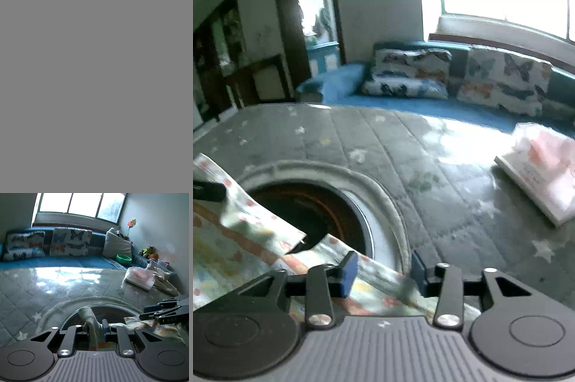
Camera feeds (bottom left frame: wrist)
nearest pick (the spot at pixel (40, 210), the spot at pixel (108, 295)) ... The spot at pixel (108, 295)
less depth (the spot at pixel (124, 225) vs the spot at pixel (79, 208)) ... The spot at pixel (79, 208)
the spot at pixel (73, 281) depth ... 1 ft
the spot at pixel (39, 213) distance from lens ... 5 ft
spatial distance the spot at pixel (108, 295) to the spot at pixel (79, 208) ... 8 ft
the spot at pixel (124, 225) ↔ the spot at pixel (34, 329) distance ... 10 ft
